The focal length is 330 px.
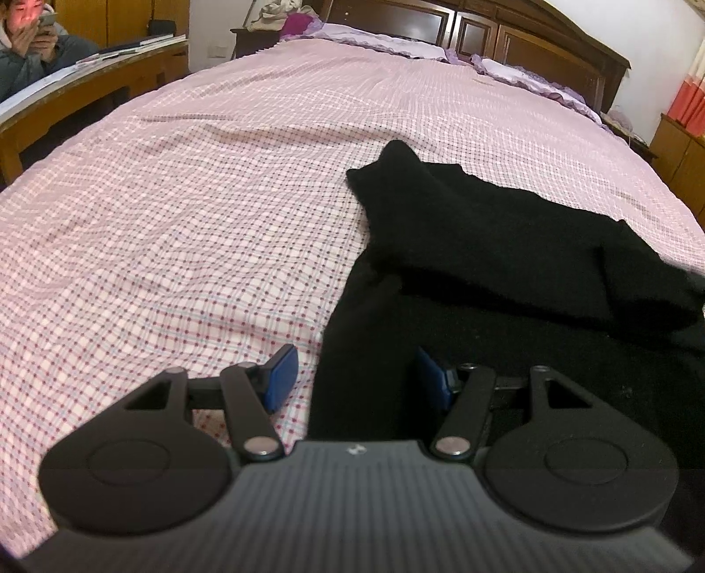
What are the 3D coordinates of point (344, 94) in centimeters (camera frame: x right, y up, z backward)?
(-2.1, 31.5, -52.3)

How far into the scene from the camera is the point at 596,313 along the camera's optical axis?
20.8cm

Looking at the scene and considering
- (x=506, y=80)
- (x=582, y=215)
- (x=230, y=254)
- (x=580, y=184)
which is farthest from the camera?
(x=506, y=80)

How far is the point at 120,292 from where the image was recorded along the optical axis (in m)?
0.171

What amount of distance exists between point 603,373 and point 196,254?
28.2 cm

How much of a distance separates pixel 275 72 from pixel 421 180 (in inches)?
21.25

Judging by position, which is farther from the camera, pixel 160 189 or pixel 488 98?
pixel 488 98

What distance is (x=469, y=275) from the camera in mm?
200

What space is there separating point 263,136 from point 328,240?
0.190 metres

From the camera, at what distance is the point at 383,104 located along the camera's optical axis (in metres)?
0.516

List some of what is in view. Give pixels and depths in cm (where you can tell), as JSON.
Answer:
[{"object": "black garment", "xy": [485, 247], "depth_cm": 22.5}, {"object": "checked bed sheet", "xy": [176, 221], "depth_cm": 22.7}, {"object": "headboard", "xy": [506, 39], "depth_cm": 143.4}, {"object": "seated person", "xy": [31, 48]}]

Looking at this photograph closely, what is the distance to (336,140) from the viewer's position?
1.180 feet

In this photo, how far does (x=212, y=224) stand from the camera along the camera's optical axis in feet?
0.760

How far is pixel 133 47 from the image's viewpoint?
555 mm

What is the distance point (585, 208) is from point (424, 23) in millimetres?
1768

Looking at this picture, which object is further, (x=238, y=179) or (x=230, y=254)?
(x=238, y=179)

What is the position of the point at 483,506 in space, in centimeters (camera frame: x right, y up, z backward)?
(2.3, -4.2, -4.4)

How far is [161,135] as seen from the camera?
0.327 m
